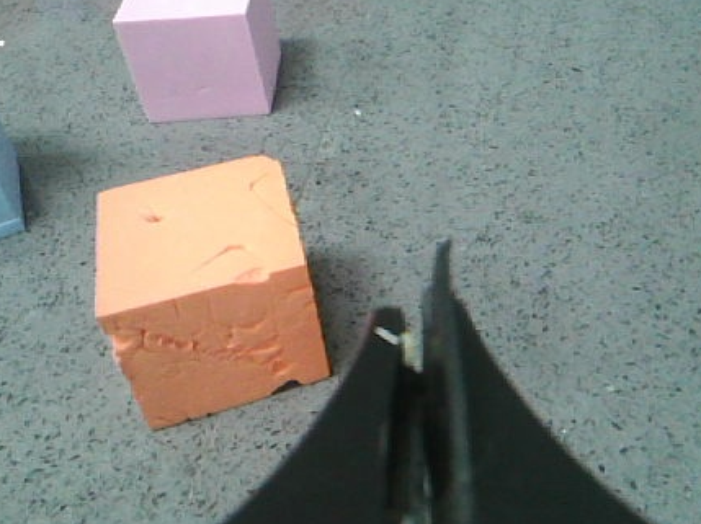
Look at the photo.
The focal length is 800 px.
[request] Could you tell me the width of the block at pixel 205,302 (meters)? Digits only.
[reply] 0.062
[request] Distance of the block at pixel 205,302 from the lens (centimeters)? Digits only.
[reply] 24.5
